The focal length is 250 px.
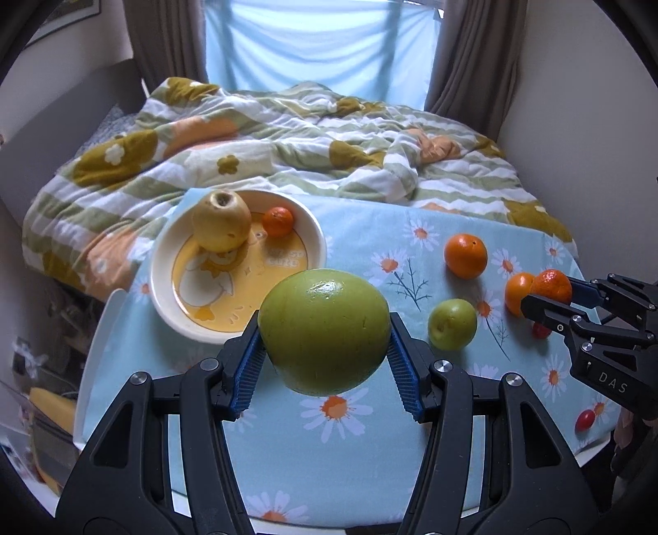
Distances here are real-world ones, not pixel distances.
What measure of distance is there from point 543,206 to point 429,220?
22.00 inches

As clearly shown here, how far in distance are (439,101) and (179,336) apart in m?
1.50

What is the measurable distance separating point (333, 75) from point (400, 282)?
54.24 inches

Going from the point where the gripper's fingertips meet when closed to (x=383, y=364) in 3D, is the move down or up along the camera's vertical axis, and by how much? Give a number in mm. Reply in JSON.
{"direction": "down", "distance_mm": 74}

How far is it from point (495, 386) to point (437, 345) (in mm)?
167

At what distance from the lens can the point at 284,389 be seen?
203 millimetres

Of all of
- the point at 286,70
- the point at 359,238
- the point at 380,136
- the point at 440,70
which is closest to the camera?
the point at 359,238

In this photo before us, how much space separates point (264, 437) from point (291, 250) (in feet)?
0.66

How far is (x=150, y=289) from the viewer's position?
0.701ft

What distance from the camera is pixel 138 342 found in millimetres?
208

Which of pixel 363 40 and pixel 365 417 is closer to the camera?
pixel 365 417

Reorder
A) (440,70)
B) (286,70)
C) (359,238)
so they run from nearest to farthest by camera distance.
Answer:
(359,238)
(440,70)
(286,70)

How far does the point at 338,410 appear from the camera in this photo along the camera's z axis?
0.19 metres

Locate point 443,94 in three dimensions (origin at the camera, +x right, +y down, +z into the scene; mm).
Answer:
(630, -850, 1083)

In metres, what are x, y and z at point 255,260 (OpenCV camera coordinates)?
(-0.081, 0.010, 0.279)

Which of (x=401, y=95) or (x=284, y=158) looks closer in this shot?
(x=284, y=158)

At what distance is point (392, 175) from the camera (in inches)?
22.83

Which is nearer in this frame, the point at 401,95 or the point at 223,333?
the point at 223,333

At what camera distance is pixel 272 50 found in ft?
3.52

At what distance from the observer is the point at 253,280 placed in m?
0.26

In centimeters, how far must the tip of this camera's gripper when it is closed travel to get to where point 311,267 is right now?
13.3

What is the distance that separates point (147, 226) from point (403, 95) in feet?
4.77

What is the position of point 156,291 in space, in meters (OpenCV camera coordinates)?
(-0.175, 0.041, 0.216)

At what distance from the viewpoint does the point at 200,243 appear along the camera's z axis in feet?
0.84

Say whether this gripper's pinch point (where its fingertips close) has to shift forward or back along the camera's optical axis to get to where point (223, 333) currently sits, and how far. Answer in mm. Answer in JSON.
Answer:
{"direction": "forward", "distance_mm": 81}

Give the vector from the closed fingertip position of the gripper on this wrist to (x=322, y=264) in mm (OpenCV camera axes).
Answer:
(-5, -23, 115)

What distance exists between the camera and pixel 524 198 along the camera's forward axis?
63.1cm
